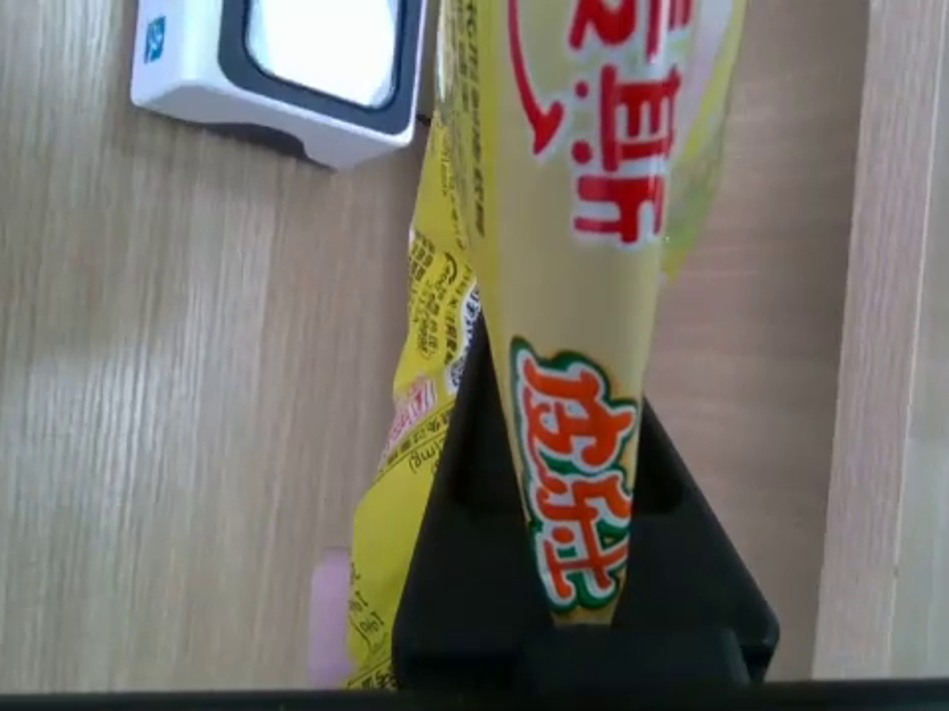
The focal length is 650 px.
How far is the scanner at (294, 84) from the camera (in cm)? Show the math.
True size: about 12.3 cm
Edges: (131, 84), (418, 84)
Apparent size = 418 - 131 = 287 px
Distance from the camera = focal length * true size / apparent size = 650 * 12.3 / 287 = 27.9 cm
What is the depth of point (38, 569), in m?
0.26
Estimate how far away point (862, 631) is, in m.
0.24
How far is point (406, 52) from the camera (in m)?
0.30
